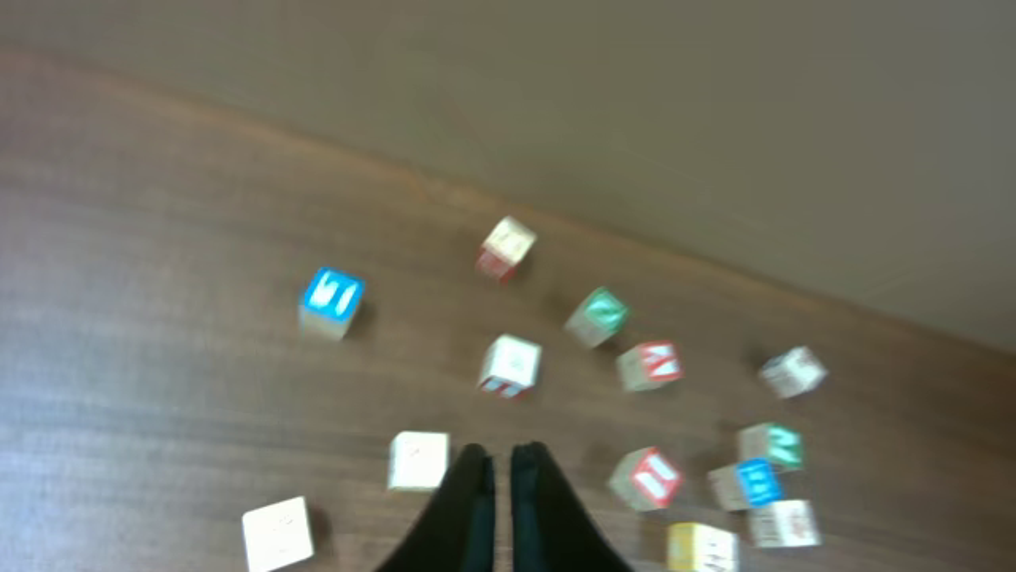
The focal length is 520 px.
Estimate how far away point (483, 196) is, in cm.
46.1
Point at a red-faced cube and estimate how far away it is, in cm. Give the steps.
Pixel: (643, 483)
Edge pixels: (625, 502), (665, 461)
Span in pixels = sqrt((665 - 625)^2 + (502 - 461)^2) = 57 px
Physical span ≈ 4.1 cm
Distance from the camera = focal length * physical span / span in pixels = 520 * 4.1 / 57 = 37.4 cm
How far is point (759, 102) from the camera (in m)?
0.356
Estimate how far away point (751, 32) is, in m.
0.314
